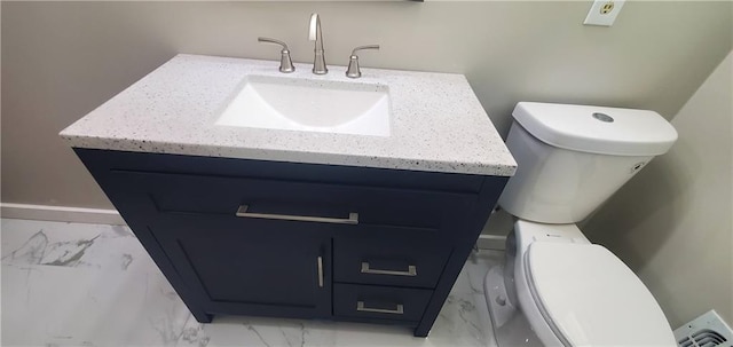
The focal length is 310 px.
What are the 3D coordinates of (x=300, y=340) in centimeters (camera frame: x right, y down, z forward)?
(-25, 63, 116)

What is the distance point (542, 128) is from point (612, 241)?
2.68ft

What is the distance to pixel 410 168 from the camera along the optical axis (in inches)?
25.4

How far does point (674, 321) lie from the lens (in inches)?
41.9

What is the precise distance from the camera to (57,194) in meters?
1.43

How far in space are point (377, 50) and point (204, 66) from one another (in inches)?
22.0

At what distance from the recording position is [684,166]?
106 centimetres

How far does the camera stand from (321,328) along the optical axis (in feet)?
3.94

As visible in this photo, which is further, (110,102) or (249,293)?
(249,293)

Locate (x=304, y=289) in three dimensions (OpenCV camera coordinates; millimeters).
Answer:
(-200, 370, 989)

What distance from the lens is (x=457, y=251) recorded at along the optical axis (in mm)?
816

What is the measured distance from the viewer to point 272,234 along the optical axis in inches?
32.0

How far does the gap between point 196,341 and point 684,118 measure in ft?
6.29

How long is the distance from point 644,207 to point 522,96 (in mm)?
673

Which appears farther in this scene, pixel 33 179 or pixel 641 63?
pixel 33 179

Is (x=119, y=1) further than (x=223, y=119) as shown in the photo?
Yes

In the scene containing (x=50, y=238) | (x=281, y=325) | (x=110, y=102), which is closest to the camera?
(x=110, y=102)

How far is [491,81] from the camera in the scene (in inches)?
42.4

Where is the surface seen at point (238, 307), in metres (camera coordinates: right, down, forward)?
(-0.45, 0.47, 1.08)

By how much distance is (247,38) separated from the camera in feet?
3.35

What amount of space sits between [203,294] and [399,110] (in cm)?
88

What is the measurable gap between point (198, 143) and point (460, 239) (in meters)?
0.64

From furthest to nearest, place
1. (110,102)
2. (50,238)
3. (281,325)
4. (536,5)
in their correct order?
1. (50,238)
2. (281,325)
3. (536,5)
4. (110,102)
